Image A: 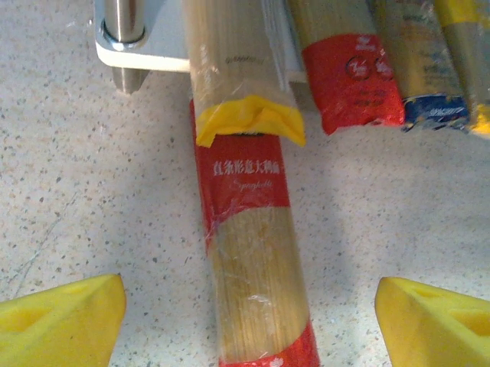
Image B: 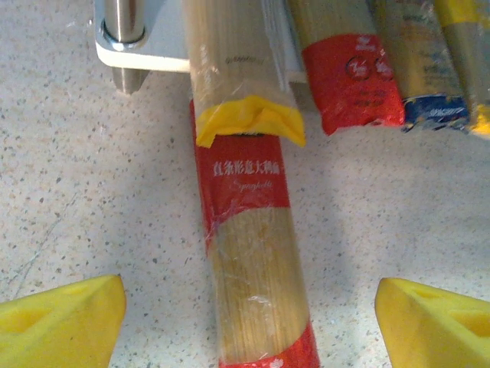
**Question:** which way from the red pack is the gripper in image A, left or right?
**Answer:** Left

